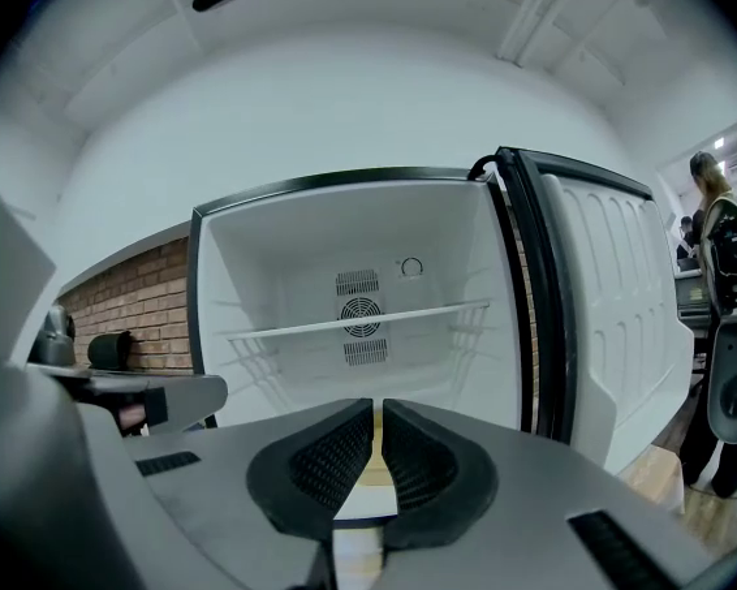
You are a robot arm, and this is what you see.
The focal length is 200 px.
Q: Which has the lower depth value, the spot at pixel [374, 201] or the spot at pixel [315, 276]?
A: spot at pixel [374, 201]
Q: How much distance separates the camera from the spot at pixel [439, 396]? In cm, please. Digits only.
A: 39.6
Q: What's the depth to the spot at pixel [301, 375]? In cm, please. Digits only.
A: 40.3
Q: Compare the depth of the spot at pixel [539, 284] and the spot at pixel [496, 270]. Which is farther?
A: spot at pixel [496, 270]
Q: Work out how far the spot at pixel [443, 237] is from the camera's viewpoint. In cm, please. Digits only.
A: 34.8
Q: Straight-line distance, the spot at pixel [301, 375] to the spot at pixel [443, 237]? In cm, please. Digits only.
A: 40.9
